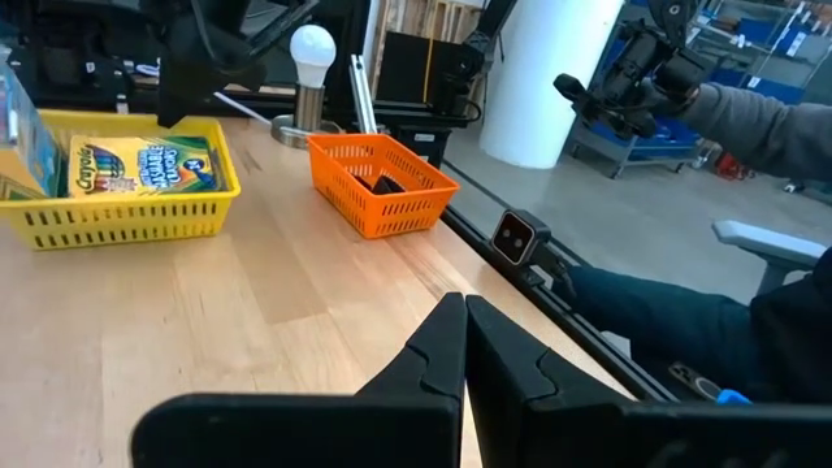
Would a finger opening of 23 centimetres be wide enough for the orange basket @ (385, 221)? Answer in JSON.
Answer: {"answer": true}
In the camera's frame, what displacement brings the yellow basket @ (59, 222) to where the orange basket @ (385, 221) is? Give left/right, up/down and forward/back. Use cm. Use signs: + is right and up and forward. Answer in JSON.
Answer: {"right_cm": 23.5, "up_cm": 0.6, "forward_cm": 13.1}
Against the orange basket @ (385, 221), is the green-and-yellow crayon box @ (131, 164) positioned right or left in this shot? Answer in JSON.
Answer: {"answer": "left"}
